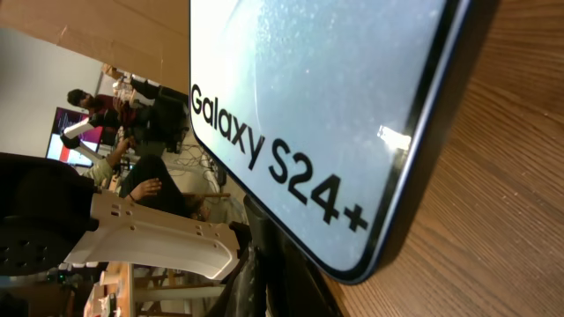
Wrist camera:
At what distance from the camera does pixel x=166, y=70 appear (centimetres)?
73.4 centimetres

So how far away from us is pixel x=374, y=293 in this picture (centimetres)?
40.0 centimetres

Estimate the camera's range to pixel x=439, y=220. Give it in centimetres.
35.5 centimetres

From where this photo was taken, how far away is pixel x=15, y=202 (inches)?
9.1 inches

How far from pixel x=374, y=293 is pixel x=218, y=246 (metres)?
0.227 metres

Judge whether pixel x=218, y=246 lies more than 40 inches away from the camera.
No

